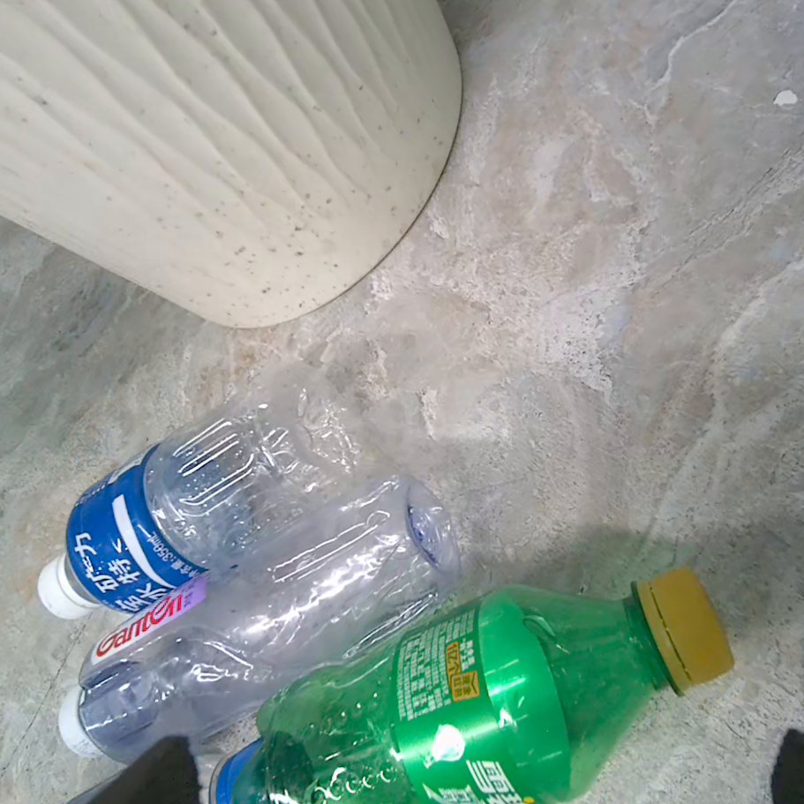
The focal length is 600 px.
<question>Which object is larger in real-world size, the yellow cap at (680, 611) or the green bottle?</question>
<answer>The green bottle.</answer>
<question>Imagine someone sliding the yellow cap at (680, 611) over to the green bottle. Right or left, in the image?</question>
<answer>Left.</answer>
